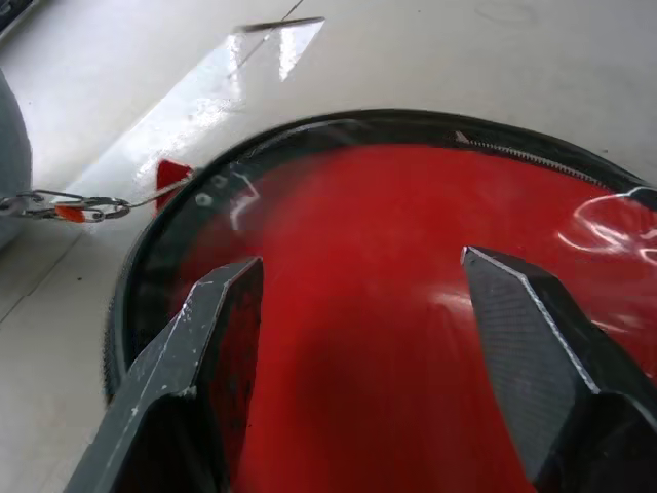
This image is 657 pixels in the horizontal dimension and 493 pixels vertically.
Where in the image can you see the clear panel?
(389, 205)

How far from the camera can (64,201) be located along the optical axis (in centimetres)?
15.9

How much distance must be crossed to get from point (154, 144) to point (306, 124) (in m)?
0.072

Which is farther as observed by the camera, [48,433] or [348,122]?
[348,122]

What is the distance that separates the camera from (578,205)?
148 mm

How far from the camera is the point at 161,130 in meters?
0.193

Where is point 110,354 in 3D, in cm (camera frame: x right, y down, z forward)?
(-5.7, 2.8, 10.6)

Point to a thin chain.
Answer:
[63, 205]

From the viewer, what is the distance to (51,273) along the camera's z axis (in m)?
0.142

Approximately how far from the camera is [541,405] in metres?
0.066

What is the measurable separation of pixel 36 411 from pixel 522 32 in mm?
312

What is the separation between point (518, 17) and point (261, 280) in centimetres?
28.5

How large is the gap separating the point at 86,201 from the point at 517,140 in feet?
0.552

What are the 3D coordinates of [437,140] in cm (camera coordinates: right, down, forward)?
(4.6, -4.5, 17.1)

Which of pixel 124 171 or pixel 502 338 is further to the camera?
pixel 124 171

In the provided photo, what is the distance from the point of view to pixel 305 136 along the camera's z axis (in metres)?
0.169

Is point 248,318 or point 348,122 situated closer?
point 248,318

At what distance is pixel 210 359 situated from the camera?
0.062 meters

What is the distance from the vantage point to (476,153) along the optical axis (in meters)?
0.167
